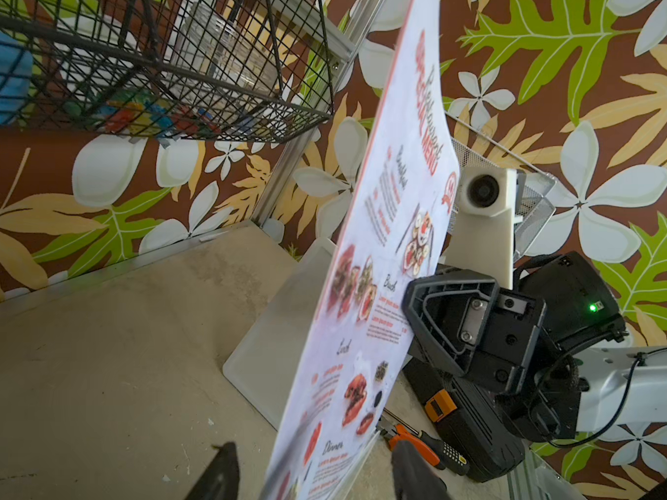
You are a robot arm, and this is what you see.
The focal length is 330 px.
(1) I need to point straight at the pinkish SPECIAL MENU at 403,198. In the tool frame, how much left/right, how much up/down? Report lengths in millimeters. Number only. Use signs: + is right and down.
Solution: [34, -52]
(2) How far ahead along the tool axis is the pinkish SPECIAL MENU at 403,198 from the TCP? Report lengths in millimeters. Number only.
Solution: 73
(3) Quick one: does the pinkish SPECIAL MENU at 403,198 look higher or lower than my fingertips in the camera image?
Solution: higher
